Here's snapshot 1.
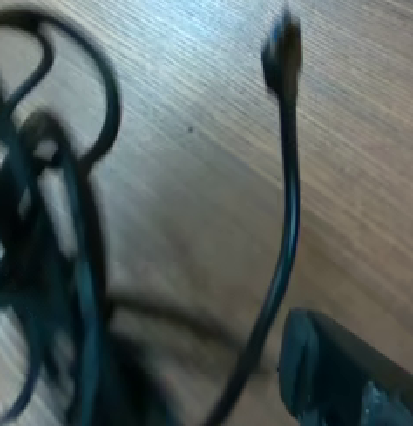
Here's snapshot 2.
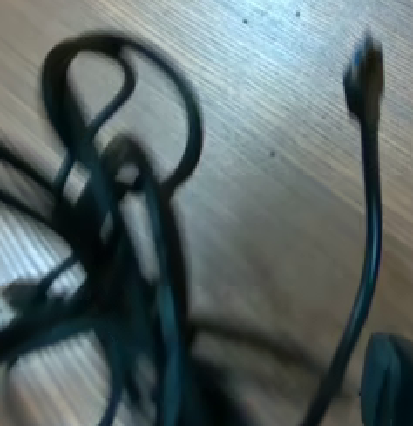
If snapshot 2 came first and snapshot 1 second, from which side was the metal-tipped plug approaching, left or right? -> right
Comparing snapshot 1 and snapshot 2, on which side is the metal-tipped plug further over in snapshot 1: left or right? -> left
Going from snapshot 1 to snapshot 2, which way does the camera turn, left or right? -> left
